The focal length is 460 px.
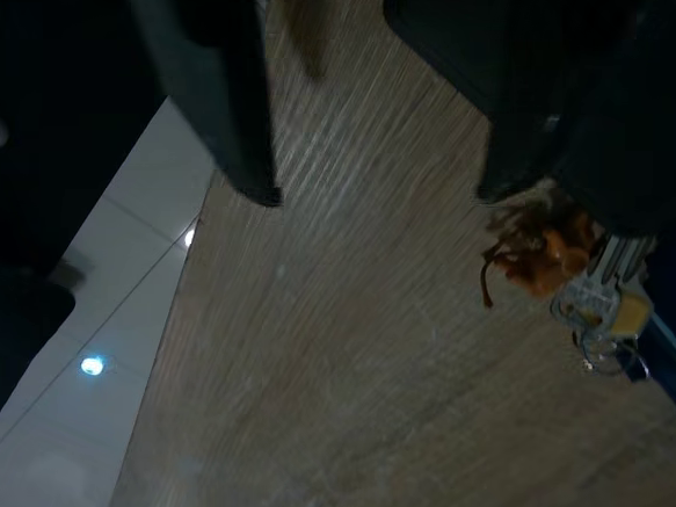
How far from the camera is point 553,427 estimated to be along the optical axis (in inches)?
8.92

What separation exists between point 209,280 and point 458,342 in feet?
0.371

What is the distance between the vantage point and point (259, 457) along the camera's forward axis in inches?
12.59

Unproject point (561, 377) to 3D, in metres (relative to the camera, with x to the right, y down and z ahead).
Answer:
(0.098, 0.054, 0.200)

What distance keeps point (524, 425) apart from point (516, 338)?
0.070 metres

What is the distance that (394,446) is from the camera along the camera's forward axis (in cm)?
26.7

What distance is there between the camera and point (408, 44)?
0.373 feet

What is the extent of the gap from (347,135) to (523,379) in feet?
0.456

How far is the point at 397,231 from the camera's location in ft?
0.546

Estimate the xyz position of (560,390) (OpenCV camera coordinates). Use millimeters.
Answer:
(101, 62, 207)

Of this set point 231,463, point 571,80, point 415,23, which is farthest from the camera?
point 231,463

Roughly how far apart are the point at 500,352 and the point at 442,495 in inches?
6.15

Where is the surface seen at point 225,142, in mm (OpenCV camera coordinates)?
(-20, -20, 81)

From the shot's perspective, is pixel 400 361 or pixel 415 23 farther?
pixel 400 361

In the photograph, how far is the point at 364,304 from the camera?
197mm

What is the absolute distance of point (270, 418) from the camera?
0.917 ft

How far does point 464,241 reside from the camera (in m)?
0.161

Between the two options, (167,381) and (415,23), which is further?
(167,381)

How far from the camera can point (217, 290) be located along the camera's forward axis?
21.0 cm

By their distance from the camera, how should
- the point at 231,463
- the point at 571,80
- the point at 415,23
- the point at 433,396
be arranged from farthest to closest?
the point at 231,463
the point at 433,396
the point at 415,23
the point at 571,80

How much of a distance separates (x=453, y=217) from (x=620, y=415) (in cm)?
13.8

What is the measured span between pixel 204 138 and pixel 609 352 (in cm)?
15.2

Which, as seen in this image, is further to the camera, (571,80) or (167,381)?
(167,381)
